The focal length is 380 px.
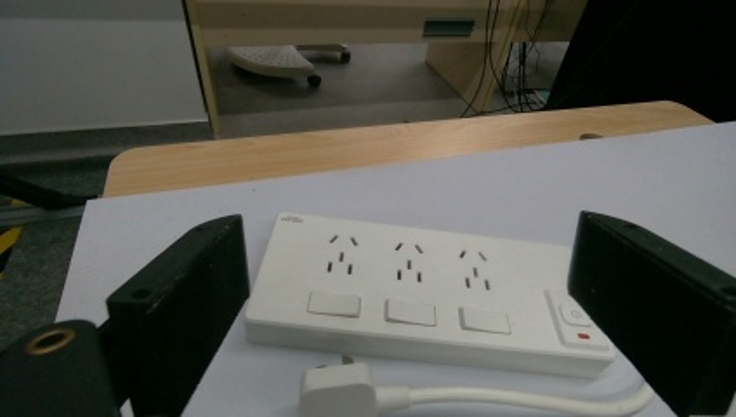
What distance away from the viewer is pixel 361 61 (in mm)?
2043

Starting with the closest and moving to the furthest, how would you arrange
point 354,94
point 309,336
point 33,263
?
point 309,336 < point 33,263 < point 354,94

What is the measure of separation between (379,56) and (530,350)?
2.12m

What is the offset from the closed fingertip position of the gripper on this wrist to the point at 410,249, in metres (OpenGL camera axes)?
(0.019, -0.020, -0.141)

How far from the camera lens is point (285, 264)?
234mm

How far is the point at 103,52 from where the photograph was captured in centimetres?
113.4

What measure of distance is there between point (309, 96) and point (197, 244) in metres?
1.73

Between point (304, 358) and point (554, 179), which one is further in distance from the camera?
point (554, 179)

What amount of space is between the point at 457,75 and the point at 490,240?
172.8cm

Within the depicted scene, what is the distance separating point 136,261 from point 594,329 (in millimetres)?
295

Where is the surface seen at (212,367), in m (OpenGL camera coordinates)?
(-0.087, -0.088, -0.208)

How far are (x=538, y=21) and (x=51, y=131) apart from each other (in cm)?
181.3

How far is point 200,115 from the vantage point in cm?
136.1

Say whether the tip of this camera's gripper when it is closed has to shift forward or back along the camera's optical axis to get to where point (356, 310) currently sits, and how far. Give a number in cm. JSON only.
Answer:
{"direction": "forward", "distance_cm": 10.1}

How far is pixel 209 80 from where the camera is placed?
1.30 meters

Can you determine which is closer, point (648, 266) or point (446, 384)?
point (648, 266)

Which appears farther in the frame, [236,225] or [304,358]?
[304,358]

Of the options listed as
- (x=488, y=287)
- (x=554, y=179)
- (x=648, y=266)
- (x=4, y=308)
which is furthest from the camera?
(x=4, y=308)

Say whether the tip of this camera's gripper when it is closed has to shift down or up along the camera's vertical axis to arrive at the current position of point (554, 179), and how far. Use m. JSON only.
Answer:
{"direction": "up", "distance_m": 0.036}

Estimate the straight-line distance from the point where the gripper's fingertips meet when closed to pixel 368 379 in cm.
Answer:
9.7

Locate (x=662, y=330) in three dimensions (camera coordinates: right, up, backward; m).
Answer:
(0.057, -0.024, -0.072)

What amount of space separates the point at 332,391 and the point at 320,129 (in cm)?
143.0

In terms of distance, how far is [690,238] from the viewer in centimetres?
33.3

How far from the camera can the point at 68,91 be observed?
117.6 cm

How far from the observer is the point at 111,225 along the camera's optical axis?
0.888 ft

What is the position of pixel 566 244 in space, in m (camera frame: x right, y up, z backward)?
(0.163, -0.029, -0.309)

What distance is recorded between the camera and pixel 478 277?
0.800 feet
